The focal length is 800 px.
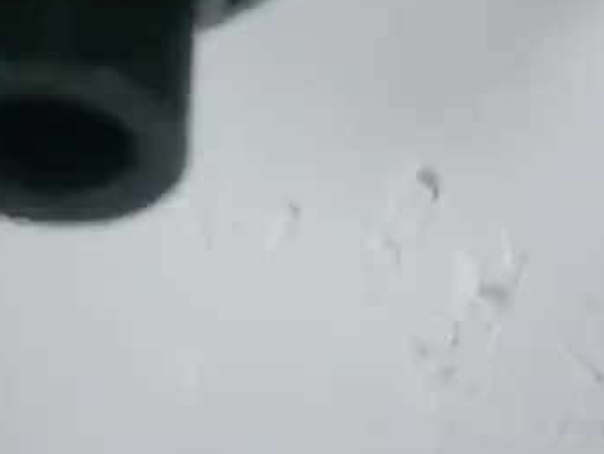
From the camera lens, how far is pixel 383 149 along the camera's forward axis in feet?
0.87

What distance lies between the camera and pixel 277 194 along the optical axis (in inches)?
10.23

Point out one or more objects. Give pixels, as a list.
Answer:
- black sleeve (46, 64)

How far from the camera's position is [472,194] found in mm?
274

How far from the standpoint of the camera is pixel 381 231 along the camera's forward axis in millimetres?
270

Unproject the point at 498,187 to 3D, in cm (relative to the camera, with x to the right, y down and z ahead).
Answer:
(6.7, -1.4, 27.5)

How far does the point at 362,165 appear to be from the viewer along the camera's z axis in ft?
0.87

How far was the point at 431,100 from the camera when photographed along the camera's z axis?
0.868 ft

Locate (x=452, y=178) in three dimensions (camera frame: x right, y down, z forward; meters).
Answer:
(0.051, -0.017, 0.271)

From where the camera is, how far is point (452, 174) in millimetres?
271

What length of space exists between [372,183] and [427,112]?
3.0 centimetres

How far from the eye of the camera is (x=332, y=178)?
0.26 metres
